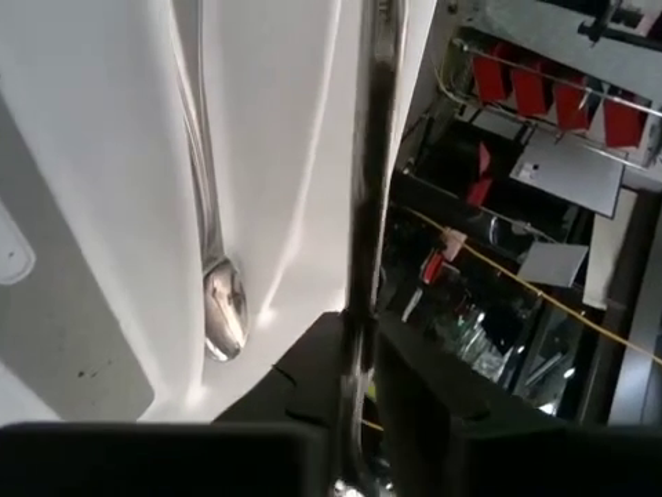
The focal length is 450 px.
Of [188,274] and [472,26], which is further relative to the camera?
[472,26]

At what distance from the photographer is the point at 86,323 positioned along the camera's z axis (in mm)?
146

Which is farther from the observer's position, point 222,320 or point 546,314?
point 546,314

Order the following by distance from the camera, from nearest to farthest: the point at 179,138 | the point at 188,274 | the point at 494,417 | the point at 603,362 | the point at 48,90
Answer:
the point at 494,417 → the point at 48,90 → the point at 179,138 → the point at 188,274 → the point at 603,362

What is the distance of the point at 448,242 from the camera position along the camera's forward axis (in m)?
2.489

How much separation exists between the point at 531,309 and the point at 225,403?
4049mm

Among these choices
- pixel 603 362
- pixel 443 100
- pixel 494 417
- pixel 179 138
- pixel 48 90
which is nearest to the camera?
pixel 494 417

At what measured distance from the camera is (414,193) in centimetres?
216.1

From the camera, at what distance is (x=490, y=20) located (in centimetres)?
366.7

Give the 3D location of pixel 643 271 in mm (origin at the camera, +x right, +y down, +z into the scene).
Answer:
(2511, 184, 3714)

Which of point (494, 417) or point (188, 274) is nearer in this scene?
point (494, 417)

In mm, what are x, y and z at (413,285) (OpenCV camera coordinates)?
(386, 174, 2150)

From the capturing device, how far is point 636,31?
266.9cm

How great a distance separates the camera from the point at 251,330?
0.853 feet

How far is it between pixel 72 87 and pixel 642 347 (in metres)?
4.204

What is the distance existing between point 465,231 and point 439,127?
8.135ft

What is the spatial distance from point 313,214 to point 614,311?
4.092 metres

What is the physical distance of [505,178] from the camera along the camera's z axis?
4194 mm

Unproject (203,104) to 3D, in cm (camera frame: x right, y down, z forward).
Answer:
(-4.2, -4.8, 14.6)

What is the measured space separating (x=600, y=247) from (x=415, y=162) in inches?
67.57

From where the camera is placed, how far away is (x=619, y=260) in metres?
3.791

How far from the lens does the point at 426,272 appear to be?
7.597ft

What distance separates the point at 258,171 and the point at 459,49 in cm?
420.6
